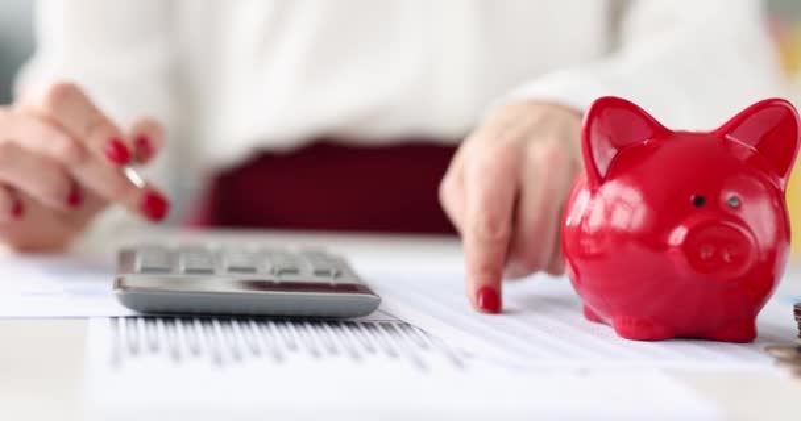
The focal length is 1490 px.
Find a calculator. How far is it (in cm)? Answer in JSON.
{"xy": [240, 282], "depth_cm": 72.3}
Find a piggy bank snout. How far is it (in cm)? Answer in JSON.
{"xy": [719, 249], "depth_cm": 65.8}
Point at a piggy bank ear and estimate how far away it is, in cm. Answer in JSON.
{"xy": [768, 133], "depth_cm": 68.5}
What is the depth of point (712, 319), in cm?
68.1
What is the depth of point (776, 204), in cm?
67.4
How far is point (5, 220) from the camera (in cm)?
99.8
